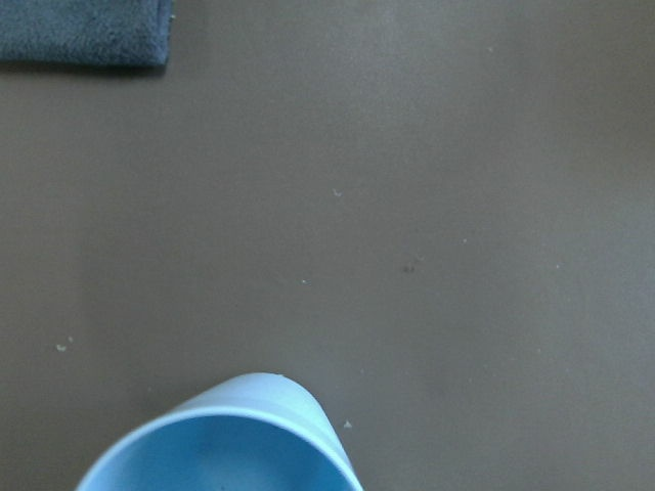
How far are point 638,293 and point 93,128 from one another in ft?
0.795

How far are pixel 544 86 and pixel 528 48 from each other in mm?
18

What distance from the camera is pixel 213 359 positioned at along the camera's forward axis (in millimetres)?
196

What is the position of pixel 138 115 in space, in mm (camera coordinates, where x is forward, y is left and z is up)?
(201, 81, 55)

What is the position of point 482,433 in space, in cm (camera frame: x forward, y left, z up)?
(19.7, -6.4, -7.9)

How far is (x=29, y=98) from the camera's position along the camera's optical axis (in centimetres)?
20.0

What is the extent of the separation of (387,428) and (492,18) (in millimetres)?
182

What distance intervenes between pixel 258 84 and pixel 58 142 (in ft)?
0.288

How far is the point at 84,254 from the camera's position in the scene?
0.647 feet

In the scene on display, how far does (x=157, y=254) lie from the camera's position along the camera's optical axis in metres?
0.198

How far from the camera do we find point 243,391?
16.7cm

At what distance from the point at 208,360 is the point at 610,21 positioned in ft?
0.749

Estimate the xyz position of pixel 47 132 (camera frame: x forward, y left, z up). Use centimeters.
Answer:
(20.0, 11.9, 4.7)

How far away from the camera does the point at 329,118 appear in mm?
203

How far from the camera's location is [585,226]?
0.203 meters

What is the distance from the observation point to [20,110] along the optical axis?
0.200 metres

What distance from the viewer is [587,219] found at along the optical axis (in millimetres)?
203

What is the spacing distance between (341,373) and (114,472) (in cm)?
9.4
